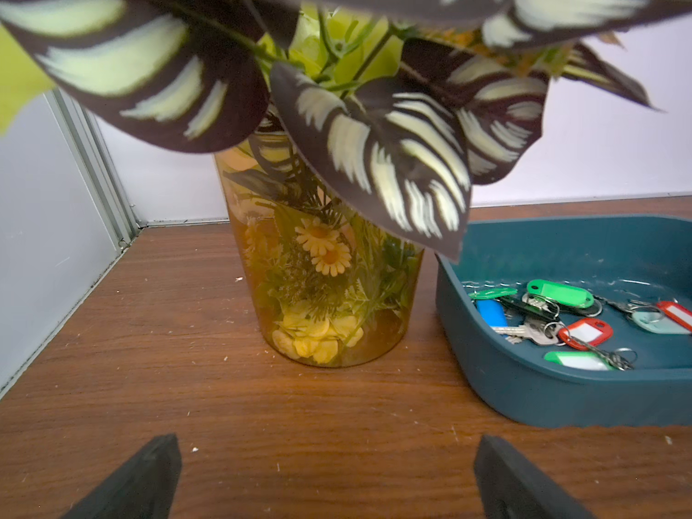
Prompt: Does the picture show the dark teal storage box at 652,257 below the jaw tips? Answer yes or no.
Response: No.

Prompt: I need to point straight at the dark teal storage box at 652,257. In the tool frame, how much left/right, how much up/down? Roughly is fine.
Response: To line the gripper up with the dark teal storage box at 652,257 in its own frame, it should move 0.33 metres right and 0.05 metres down.

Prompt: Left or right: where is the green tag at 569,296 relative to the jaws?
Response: Horizontally, the green tag at 569,296 is offset from the gripper to the right.

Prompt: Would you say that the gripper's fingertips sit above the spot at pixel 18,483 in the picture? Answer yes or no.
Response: Yes.

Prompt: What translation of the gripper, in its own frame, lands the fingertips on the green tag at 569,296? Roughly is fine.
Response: The TCP reaches the green tag at 569,296 after a tool-frame translation of 0.23 metres right, 0.06 metres down and 0.18 metres forward.

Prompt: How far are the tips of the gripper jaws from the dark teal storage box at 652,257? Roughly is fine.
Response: The separation between the fingertips and the dark teal storage box measures 0.40 metres.

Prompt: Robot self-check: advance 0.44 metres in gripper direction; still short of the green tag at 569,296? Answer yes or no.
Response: no

